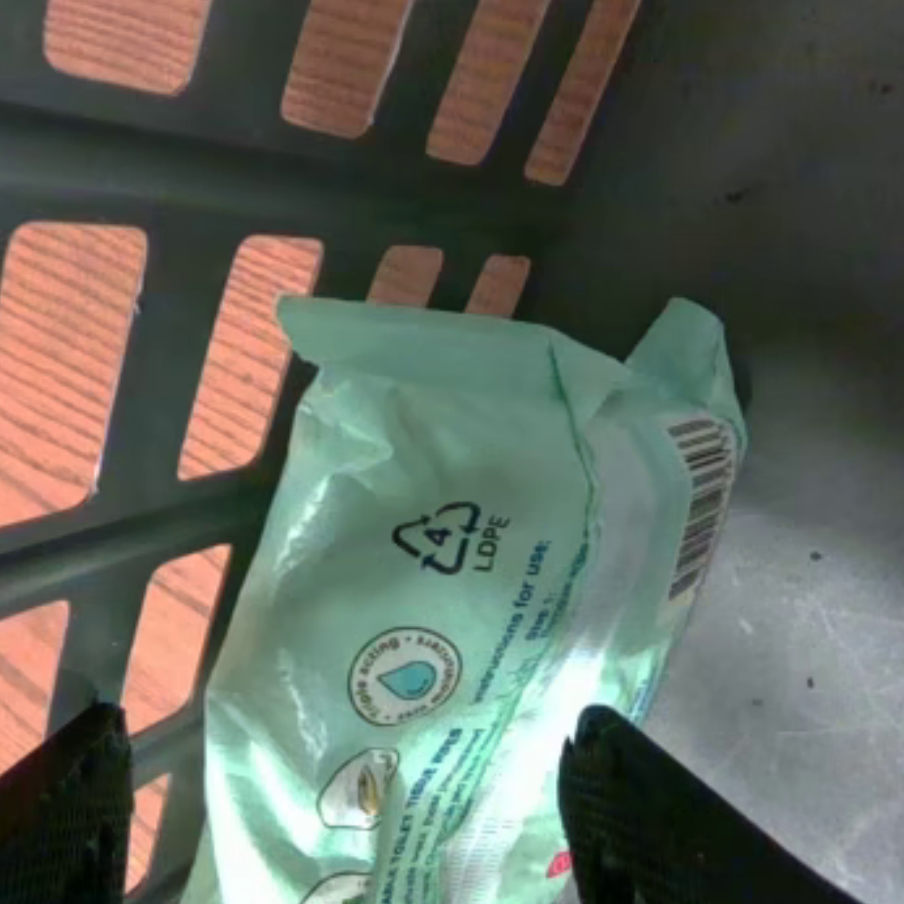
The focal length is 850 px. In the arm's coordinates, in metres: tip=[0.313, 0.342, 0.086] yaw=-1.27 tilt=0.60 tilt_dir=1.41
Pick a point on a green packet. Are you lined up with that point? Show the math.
Green packet: at (495, 523)
Where the gripper would land if it went straight down: (341, 742)
Offset right in the image: about 0.015 m
Offset up in the image: about 0.027 m
Image right, in the arm's axes = (cos(yaw), sin(yaw)) = (cos(-1.27), sin(-1.27)) = (0.296, -0.955)
Image up, in the arm's axes = (-sin(yaw), cos(yaw)) = (0.955, 0.296)
Move = offset right * image right + offset up * image up = 0.015 * (0.296, -0.955) + 0.027 * (0.955, 0.296) = (0.030, -0.006) m
New position = tip + move = (0.313, 0.342) + (0.030, -0.006) = (0.343, 0.336) m
Distance to move = sqrt(0.030^2 + (-0.006)^2) = 0.031 m
Lined up (within 0.02 m)? 0.031 >= 0.02, so no
